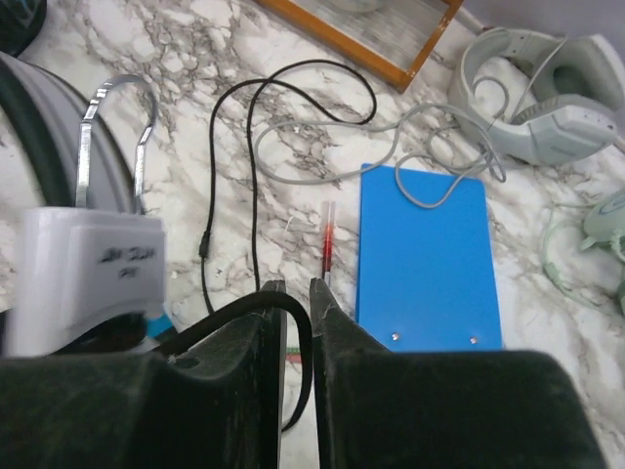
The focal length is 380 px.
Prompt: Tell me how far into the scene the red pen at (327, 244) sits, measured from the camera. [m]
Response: 0.432 m

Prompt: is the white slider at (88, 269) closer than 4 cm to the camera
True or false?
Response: false

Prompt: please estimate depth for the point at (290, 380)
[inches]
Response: 15.5 in

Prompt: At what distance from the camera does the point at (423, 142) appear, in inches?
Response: 19.4 in

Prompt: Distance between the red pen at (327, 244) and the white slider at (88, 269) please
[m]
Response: 0.348 m

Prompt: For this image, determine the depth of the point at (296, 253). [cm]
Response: 43.0 cm

